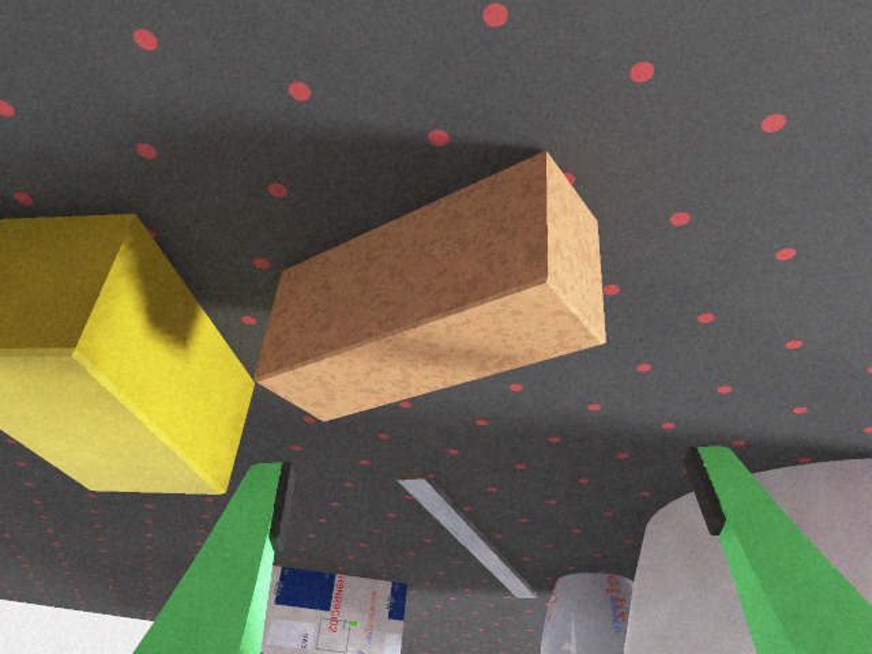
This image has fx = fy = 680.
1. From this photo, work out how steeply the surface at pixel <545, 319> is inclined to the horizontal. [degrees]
about 0°
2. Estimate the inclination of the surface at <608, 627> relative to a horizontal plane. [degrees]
about 80°
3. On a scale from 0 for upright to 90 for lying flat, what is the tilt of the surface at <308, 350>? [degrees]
about 0°
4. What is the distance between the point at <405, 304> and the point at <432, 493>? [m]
about 0.194 m
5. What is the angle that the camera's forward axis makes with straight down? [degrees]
about 56°
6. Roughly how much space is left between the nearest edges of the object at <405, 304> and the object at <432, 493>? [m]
about 0.125 m
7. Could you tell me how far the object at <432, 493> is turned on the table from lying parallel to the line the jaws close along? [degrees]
about 71°
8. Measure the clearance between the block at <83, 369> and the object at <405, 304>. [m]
about 0.032 m
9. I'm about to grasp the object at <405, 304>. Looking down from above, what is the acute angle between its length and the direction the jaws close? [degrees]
about 34°
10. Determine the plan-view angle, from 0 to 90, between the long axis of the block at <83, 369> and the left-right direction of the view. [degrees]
about 82°
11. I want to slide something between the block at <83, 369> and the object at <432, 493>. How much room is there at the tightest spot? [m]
about 0.095 m
